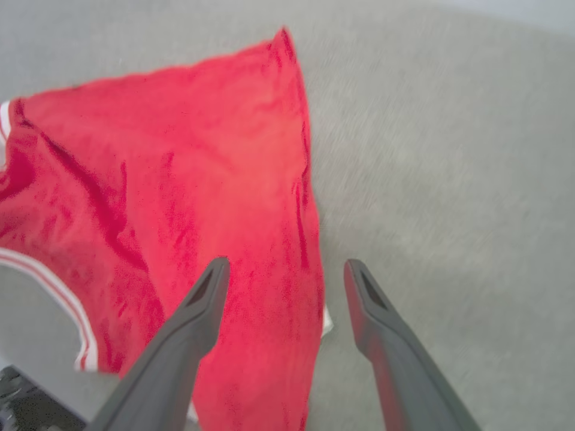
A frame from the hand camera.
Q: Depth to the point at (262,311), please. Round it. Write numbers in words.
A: Eight inches.
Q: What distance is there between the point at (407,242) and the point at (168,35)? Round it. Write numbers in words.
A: Fourteen inches.
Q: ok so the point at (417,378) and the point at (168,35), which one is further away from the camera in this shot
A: The point at (168,35).
